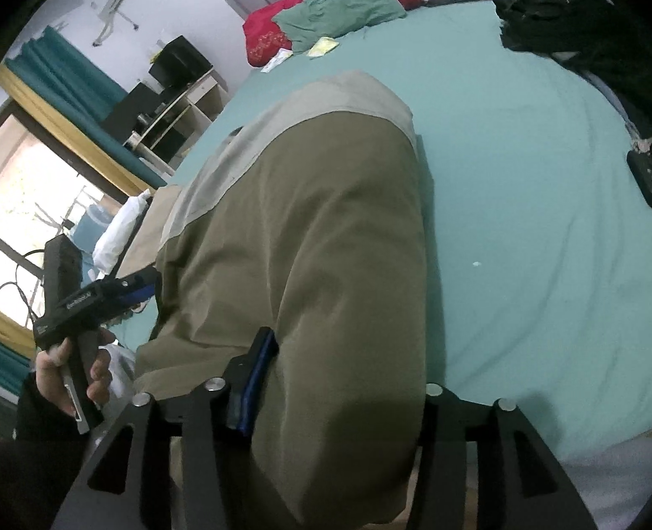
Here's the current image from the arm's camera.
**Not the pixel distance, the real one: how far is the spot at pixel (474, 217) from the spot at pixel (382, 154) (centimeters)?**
8.2 centimeters.

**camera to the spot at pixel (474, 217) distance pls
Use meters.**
0.153 meters.

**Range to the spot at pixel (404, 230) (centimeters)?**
10.7 centimeters.

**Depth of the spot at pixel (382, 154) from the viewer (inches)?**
4.7 inches.

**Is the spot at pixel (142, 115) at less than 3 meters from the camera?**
Yes.

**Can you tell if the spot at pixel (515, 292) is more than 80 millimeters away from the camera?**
Yes.

